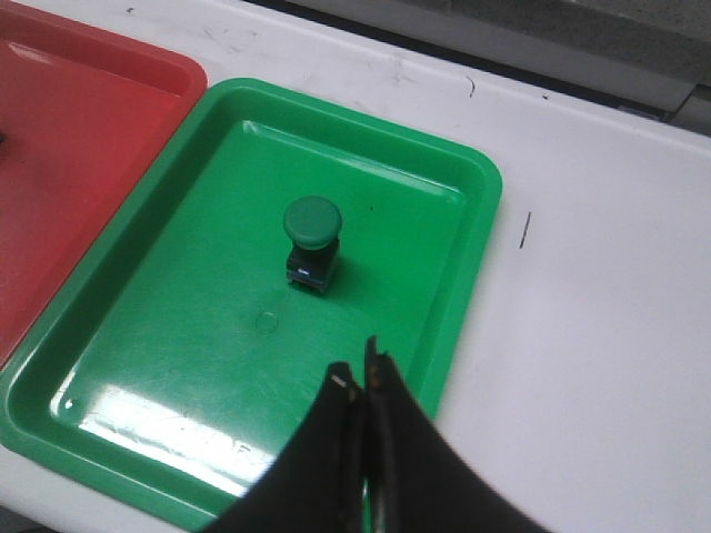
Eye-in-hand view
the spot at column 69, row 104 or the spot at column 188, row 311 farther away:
the spot at column 69, row 104
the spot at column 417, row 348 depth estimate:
38.7 cm
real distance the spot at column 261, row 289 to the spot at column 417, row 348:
12.2 cm
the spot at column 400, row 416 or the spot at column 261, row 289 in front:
the spot at column 400, row 416
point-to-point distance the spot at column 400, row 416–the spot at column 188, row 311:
33.0 cm
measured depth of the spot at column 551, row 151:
49.2 cm
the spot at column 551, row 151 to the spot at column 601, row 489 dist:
28.0 cm
